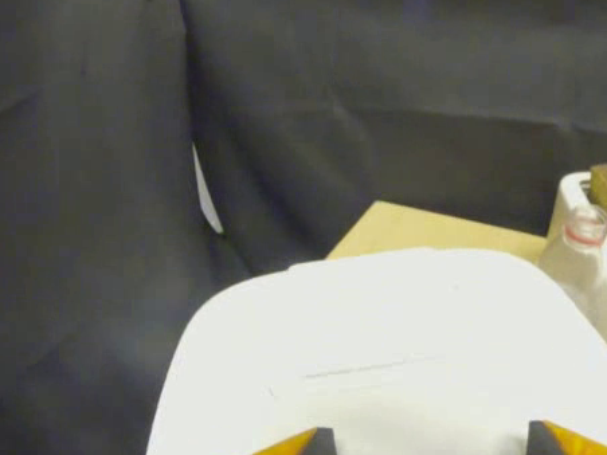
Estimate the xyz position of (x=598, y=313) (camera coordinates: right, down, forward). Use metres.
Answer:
(0.269, 0.091, 0.320)

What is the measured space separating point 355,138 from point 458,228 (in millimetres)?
253

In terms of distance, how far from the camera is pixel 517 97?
55.0cm

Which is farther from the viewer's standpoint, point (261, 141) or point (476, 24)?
point (261, 141)

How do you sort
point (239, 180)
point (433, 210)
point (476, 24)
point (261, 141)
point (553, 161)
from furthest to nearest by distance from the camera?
point (239, 180) > point (261, 141) > point (433, 210) > point (553, 161) > point (476, 24)

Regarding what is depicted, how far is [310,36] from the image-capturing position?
2.129 ft

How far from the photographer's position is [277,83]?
73.7 centimetres

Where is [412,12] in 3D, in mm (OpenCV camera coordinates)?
(138, -364, 548)

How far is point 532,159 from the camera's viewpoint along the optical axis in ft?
1.96

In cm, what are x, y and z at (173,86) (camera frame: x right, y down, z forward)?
(-25.9, -29.5, 74.8)

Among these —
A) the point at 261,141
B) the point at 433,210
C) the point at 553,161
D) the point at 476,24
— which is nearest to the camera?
the point at 476,24

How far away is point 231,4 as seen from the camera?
2.195ft

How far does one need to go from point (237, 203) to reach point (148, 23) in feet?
1.63

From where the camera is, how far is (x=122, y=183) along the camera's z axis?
0.74 m

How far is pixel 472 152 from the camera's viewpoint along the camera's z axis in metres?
0.64

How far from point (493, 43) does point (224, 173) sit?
0.63 metres

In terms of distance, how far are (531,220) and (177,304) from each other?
0.74 metres

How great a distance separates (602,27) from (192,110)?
77.4 cm

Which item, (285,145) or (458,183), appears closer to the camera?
(458,183)

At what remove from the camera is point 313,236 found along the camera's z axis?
940 mm

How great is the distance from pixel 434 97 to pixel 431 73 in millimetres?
45

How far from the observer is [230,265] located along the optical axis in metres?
1.01

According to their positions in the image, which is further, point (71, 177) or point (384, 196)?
point (384, 196)
